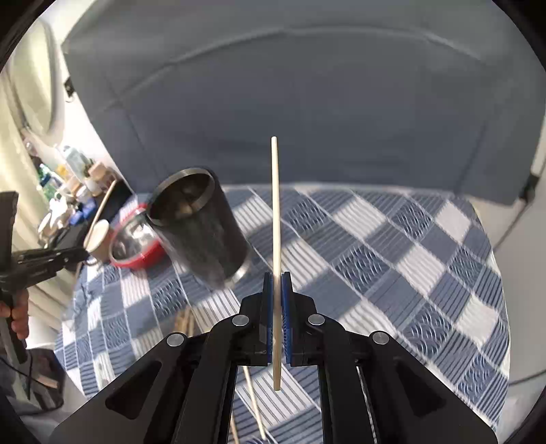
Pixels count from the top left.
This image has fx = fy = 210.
**What is the Euclidean distance between the surface at (234,124) and the surface at (175,121) (mm)? A rough figure will do. Number only.**
134

**Are the camera and the surface at (400,176) more than 300mm apart?**
yep

**is the surface at (226,79) closer than 200mm to the camera**
nope

**How far from the camera would you say the surface at (175,121) is (mm)? A rough figure will do. Number only.**
363

**Estimate the camera's range to the surface at (442,298). Report lengths in mm. A rough figure will do. Number only.**
231

**Need to know how much deeper the surface at (121,152) is than the surface at (234,124). Report lengths in mm. A rough figure will do. Number only.**
109

